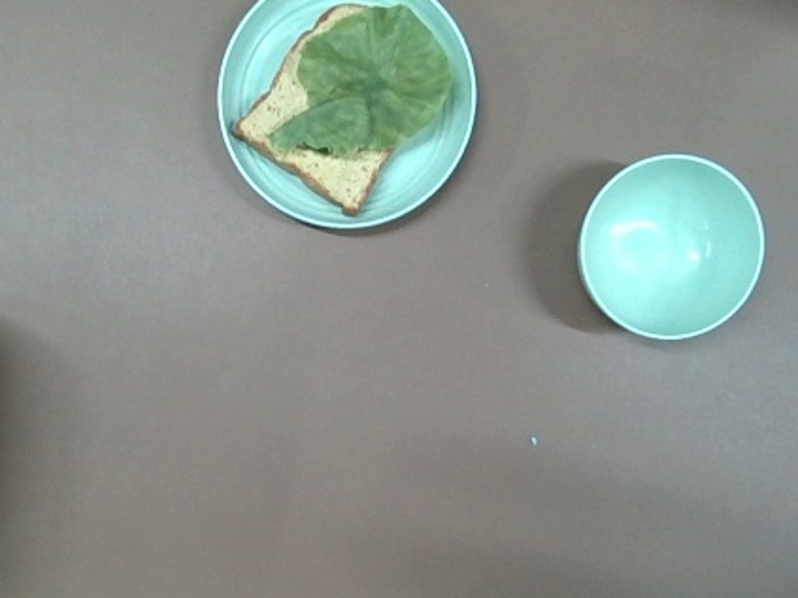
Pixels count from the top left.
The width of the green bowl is thirteen centimetres.
